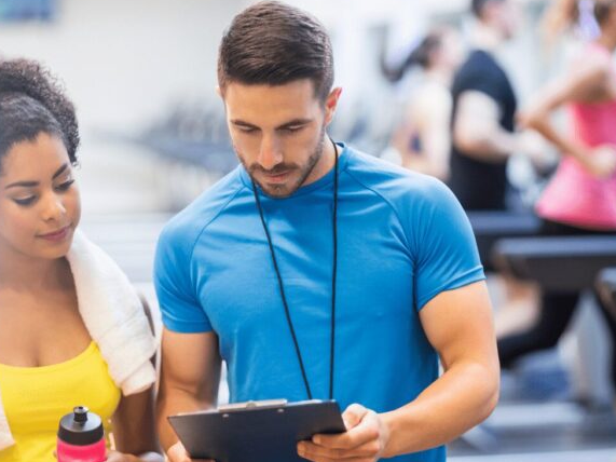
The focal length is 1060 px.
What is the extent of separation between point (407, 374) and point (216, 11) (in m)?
13.1

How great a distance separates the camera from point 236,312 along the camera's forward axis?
57.8 inches

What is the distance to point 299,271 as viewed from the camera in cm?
147

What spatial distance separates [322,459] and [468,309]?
30 centimetres

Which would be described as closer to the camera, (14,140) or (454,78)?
(14,140)

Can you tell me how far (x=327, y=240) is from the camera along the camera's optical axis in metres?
1.47

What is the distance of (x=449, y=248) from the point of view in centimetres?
144

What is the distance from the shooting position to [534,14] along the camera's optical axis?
621 cm

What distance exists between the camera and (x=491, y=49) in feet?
13.3

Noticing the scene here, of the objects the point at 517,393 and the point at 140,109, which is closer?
the point at 517,393

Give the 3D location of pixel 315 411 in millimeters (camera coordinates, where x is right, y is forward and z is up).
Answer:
(9, 1203, -206)

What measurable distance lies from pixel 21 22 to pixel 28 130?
12.6 m

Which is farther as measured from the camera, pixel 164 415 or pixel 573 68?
pixel 573 68

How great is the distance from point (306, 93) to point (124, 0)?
509 inches

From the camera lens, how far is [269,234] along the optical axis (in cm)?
149

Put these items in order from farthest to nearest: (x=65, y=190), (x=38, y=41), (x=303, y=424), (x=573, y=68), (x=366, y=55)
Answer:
(x=38, y=41) > (x=366, y=55) > (x=573, y=68) > (x=65, y=190) > (x=303, y=424)

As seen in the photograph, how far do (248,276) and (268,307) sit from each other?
5 centimetres

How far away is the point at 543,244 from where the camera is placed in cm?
341

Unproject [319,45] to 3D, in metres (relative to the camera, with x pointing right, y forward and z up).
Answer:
(0.02, 1.40, 0.24)

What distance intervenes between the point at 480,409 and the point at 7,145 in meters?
0.75

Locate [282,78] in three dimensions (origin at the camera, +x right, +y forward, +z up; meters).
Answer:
(-0.03, 1.36, 0.20)

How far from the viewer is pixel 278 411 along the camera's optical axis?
1206mm

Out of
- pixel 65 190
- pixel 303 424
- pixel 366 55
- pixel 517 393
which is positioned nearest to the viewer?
pixel 303 424
